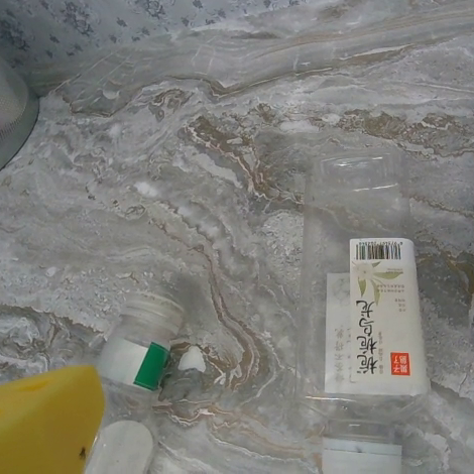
To centre the white label seen at (368, 323) by extending the frame, which side should I extend, right or left?
A) right
B) left
-> A
If the image were mistakenly rotated a full 360 degrees, which side of centre would the white label seen at (368, 323) land on, left or right?
A) right
B) left
-> A
